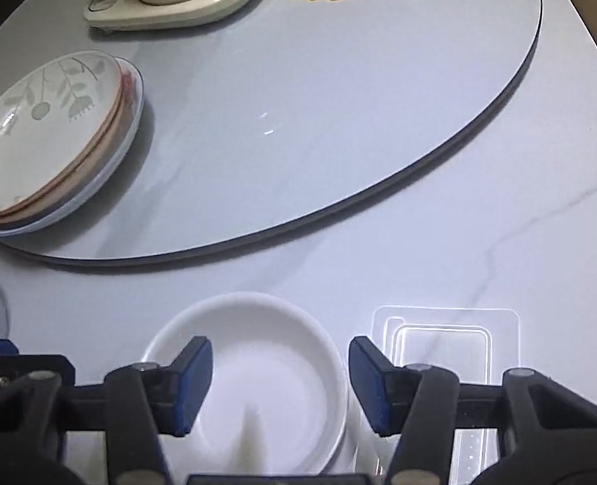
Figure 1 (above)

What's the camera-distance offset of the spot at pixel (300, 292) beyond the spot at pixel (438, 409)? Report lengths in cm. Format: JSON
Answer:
{"answer_cm": 22.2}
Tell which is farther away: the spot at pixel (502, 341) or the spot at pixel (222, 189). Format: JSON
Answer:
{"answer": "spot at pixel (222, 189)"}
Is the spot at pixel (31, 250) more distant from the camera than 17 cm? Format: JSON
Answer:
{"answer": true}
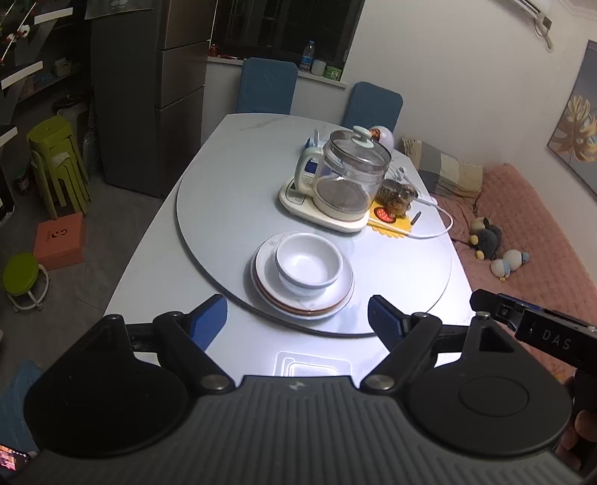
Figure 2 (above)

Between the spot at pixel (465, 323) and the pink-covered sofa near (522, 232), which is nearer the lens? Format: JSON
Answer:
{"answer": "spot at pixel (465, 323)"}
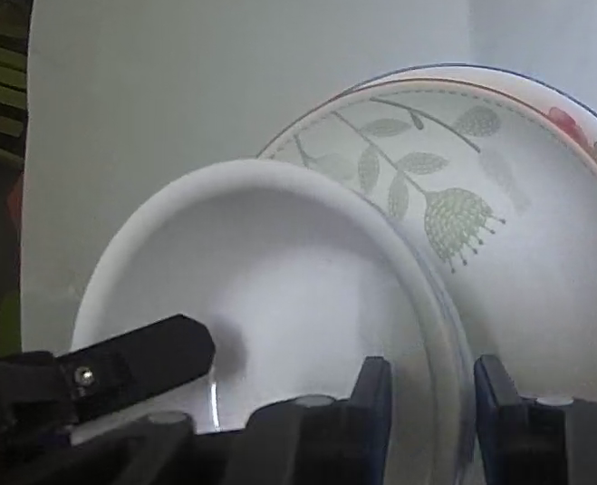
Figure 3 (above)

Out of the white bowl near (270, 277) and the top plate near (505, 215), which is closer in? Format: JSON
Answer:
{"answer": "white bowl"}
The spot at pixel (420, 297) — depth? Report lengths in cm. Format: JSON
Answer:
{"answer_cm": 15.2}
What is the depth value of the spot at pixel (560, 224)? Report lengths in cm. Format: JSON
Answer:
{"answer_cm": 20.8}
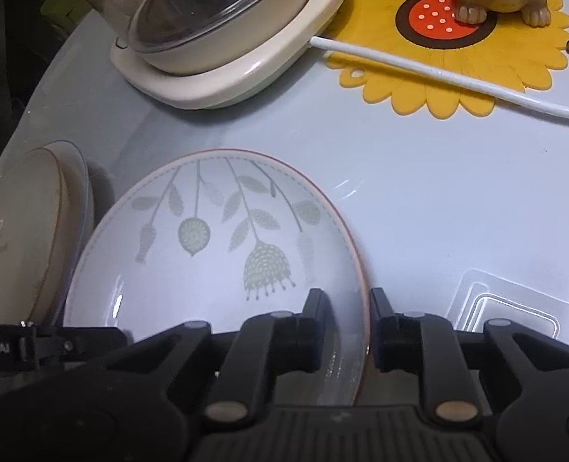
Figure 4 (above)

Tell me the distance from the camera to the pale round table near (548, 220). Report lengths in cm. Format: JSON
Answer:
{"answer_cm": 15.5}
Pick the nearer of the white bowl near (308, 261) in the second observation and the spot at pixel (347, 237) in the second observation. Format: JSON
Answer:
{"answer": "white bowl near (308, 261) in the second observation"}
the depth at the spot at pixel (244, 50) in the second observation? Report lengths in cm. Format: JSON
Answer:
{"answer_cm": 159.2}
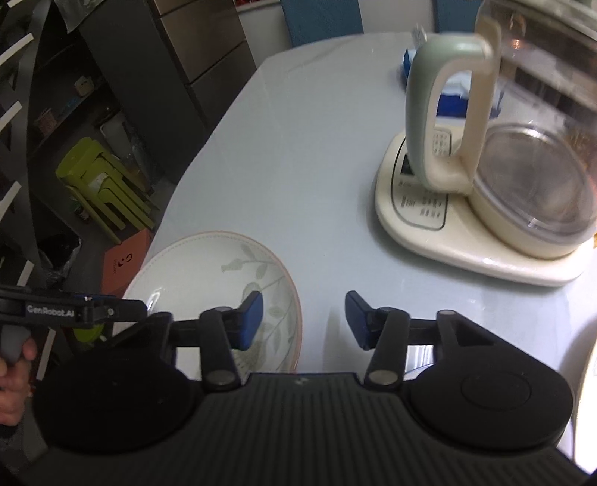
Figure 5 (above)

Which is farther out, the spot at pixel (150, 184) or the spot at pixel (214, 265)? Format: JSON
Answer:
{"answer": "spot at pixel (150, 184)"}
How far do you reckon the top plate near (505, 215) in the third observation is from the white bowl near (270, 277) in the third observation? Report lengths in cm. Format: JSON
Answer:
{"answer_cm": 9.2}
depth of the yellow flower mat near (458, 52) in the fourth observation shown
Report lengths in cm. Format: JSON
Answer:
{"answer_cm": 20.5}
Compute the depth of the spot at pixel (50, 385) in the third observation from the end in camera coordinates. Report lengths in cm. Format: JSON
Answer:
{"answer_cm": 14.8}
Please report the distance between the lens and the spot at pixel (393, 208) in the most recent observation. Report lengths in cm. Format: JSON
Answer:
{"answer_cm": 22.4}
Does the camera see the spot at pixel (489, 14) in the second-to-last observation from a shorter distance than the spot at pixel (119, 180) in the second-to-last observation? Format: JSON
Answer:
{"answer": true}
